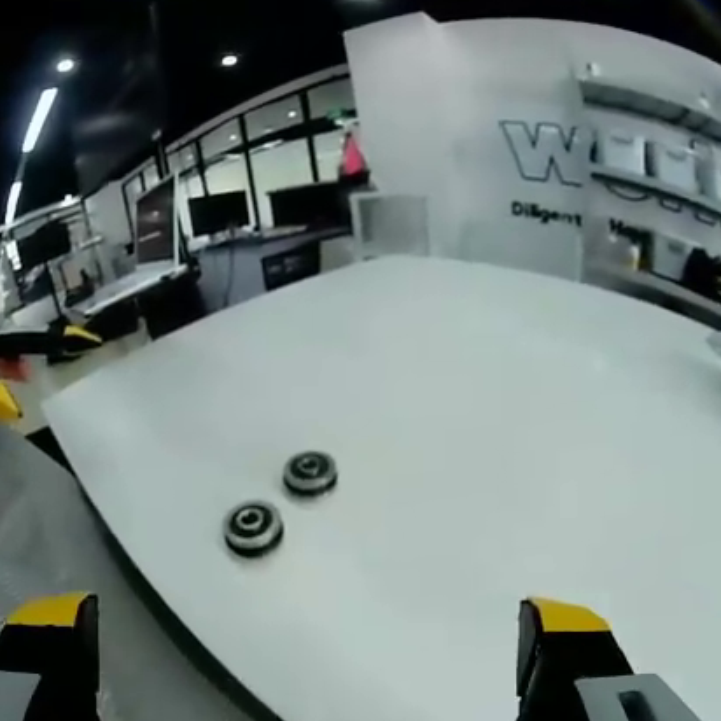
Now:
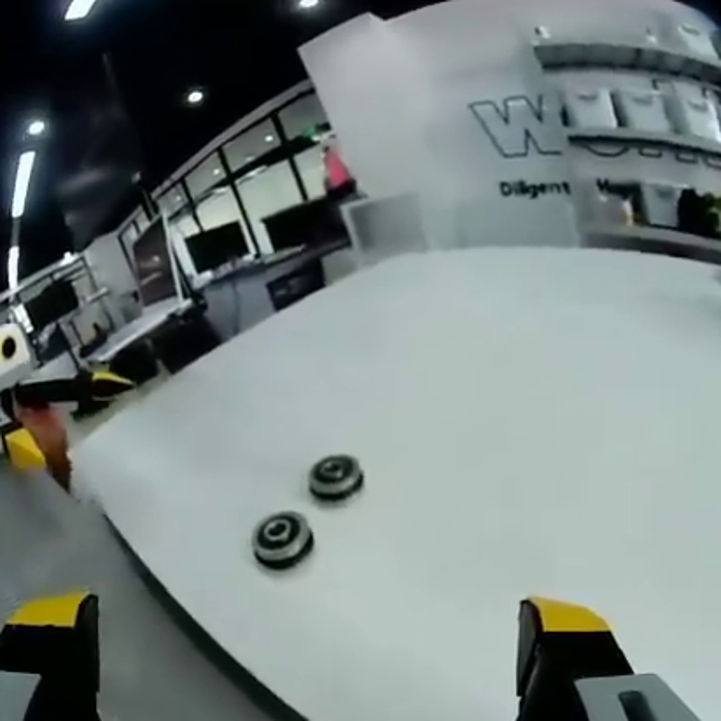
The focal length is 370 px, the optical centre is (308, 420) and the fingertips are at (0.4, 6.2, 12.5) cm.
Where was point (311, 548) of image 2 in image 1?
[281, 541]
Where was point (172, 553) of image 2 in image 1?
[142, 527]
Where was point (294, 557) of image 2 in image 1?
[264, 548]
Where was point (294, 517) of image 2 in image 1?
[267, 507]
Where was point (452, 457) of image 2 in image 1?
[425, 470]
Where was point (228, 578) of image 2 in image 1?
[197, 560]
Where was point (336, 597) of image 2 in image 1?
[301, 593]
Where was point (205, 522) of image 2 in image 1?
[177, 500]
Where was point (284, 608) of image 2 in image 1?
[253, 599]
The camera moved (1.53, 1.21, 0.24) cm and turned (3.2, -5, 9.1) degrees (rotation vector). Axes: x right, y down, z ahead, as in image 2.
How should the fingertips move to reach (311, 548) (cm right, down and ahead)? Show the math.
In image 1: (281, 541)
Lens distortion: small
With the camera's turn undone = (281, 541) rotated by (-3.2, 5, -9.1) degrees = (335, 564)
Disparity in x = 335 - 311 = 24 px
Pixels from centre = 335 - 308 = 27 px
Depth = (focal length · move right - pixels from centre · move ahead) / disparity = (370 · 1.53 - 27 · 0.24) / 24 = (566.1 - 6.48) / 24 = 559.62 / 24 = 23.3 cm
Right of the camera ≈ 0.2 cm
Down from the camera ≈ 8.4 cm
From the fingertips = (right, down, depth) - fingertips = (0.2, 8.4, 23.3) - (0.4, 6.2, 12.5) = (-0.2, 2.2, 10.8) cm
If I closed now, would that point be between the fingertips? no
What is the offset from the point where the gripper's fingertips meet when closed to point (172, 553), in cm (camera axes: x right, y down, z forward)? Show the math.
In image 1: (142, 527)
Lens distortion: too large to triangulate
Depth by eye ≈ 28.3 cm
Right of the camera ≈ -11.5 cm
Down from the camera ≈ 11.3 cm
From the fingertips = (right, down, depth) - fingertips = (-11.5, 11.3, 28.3) - (0.4, 6.2, 12.5) = (-11.9, 5.1, 15.8) cm
If I closed now, would that point be between the fingertips? no
